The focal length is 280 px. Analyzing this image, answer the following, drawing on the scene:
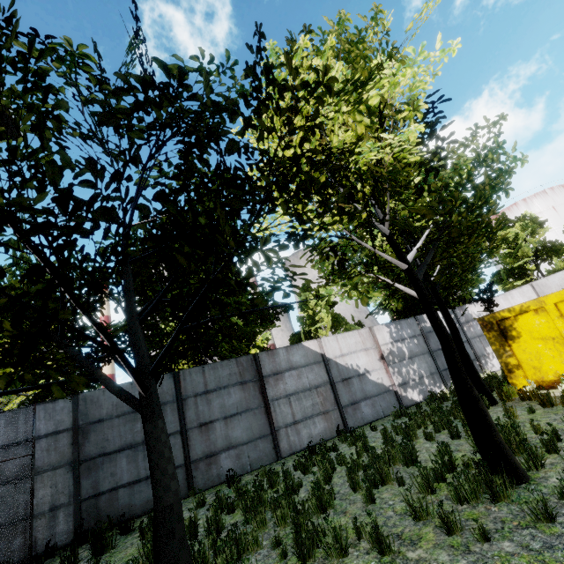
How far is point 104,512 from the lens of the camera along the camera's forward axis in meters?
7.79

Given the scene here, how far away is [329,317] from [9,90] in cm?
1866

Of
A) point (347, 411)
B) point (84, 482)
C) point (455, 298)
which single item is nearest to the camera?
point (84, 482)

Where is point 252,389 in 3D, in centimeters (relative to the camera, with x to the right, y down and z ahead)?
(-108, 395, 1031)

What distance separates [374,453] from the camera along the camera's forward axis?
6.70 meters

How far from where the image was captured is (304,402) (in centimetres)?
1086

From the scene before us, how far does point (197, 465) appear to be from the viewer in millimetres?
8898

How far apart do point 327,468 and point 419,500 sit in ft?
9.15

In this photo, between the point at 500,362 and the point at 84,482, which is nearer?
the point at 84,482

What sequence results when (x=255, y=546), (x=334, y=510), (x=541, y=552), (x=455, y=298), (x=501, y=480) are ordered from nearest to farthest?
(x=541, y=552), (x=501, y=480), (x=255, y=546), (x=334, y=510), (x=455, y=298)

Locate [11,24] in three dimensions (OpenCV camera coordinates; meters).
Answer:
(-3.46, -3.30, 3.62)

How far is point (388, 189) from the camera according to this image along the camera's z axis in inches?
187

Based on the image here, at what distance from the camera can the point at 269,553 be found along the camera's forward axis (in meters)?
4.32

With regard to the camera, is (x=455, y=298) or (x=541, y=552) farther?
(x=455, y=298)

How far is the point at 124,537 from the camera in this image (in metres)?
6.82

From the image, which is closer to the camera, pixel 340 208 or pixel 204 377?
pixel 340 208

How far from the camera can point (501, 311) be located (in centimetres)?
944

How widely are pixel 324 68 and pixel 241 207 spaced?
1.61 m

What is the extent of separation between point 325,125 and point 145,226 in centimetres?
296

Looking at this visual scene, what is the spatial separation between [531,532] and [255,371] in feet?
27.4

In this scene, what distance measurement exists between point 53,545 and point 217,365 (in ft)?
19.0

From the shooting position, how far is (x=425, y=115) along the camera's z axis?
5.29 meters

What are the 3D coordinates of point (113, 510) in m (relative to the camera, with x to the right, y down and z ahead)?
(-4.70, 6.37, 7.86)
